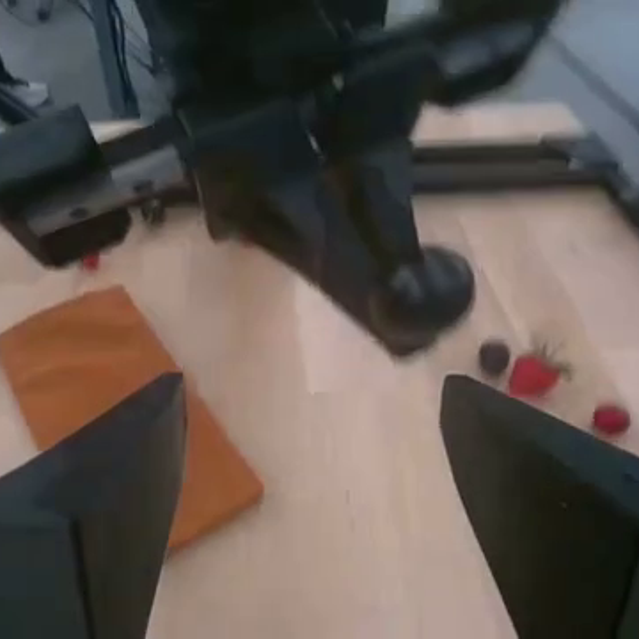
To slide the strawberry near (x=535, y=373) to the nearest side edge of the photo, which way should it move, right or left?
right
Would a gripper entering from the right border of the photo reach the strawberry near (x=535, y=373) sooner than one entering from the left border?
yes
